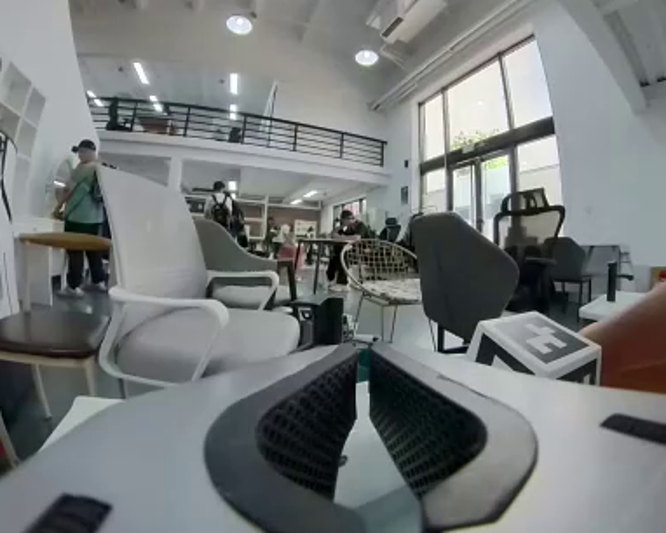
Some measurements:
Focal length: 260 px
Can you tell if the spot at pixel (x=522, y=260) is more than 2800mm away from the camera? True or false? false
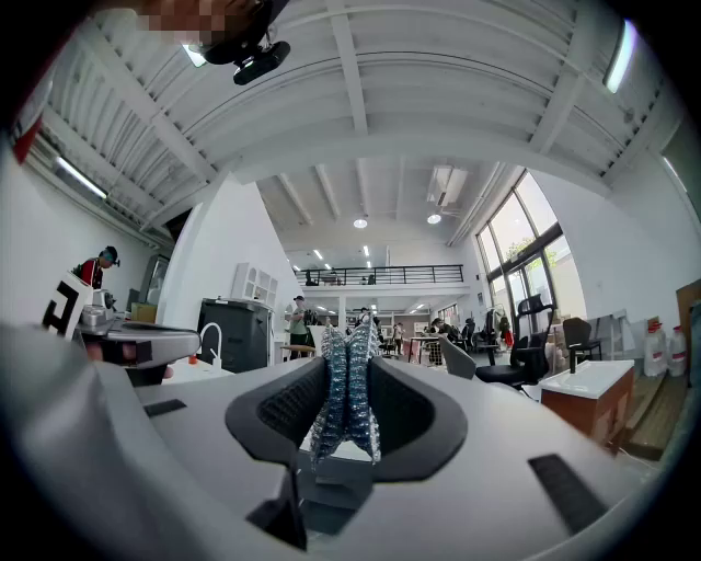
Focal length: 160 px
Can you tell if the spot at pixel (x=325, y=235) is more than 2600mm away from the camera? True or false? true
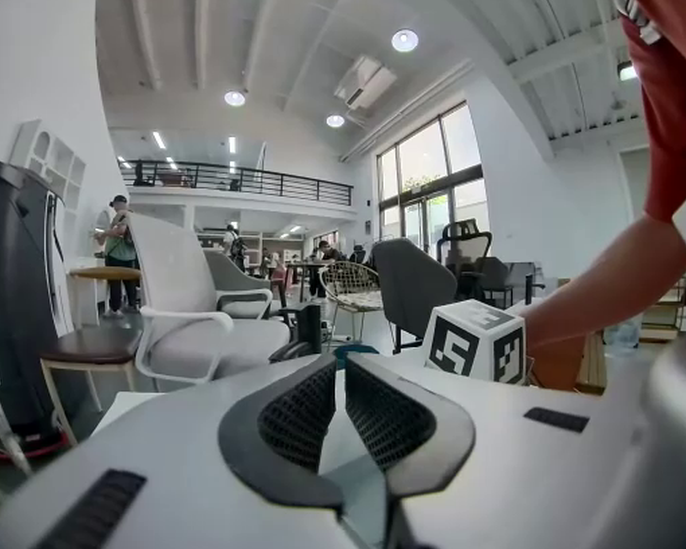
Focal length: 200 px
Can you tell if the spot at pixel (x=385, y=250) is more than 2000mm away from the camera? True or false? false
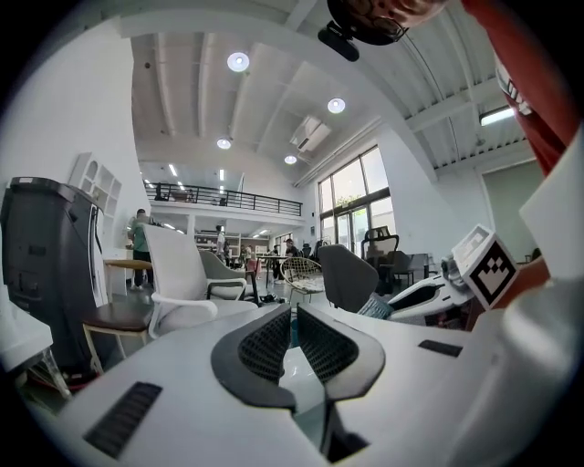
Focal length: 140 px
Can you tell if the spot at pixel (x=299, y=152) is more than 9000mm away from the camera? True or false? false
